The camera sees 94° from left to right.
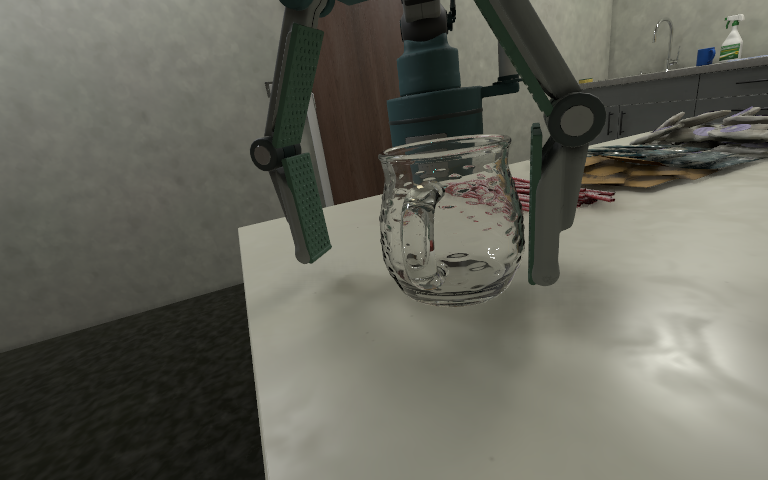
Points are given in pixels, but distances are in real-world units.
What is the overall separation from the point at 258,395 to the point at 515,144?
3168 millimetres

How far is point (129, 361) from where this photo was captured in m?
1.672

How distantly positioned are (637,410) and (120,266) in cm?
251.2

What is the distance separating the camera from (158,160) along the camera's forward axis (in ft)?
6.541

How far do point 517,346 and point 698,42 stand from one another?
3574 mm

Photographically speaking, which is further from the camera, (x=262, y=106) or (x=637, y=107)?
(x=637, y=107)

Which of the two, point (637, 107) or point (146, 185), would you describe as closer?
point (146, 185)

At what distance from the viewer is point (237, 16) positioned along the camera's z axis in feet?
6.466

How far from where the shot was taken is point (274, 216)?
2328mm

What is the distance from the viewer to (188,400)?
1362mm

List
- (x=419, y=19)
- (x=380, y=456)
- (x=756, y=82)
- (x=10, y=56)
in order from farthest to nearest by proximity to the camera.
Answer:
(x=756, y=82) → (x=10, y=56) → (x=419, y=19) → (x=380, y=456)

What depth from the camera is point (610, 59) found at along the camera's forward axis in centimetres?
313.5

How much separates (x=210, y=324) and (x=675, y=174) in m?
2.030

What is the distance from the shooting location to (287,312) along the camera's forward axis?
0.211 meters

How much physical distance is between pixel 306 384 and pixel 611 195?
0.310 m

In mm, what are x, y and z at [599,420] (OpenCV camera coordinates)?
(69, 58, 115)

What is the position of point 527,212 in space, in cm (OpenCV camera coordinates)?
(12.9, -2.5, 32.0)

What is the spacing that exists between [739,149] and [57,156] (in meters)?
2.523

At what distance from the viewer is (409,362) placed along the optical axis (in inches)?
6.06

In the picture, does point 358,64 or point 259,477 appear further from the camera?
point 358,64

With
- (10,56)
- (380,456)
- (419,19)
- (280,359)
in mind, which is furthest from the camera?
(10,56)

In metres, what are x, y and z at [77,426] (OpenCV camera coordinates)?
(-1.133, 0.689, 1.316)

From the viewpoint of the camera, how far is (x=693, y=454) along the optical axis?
0.101m
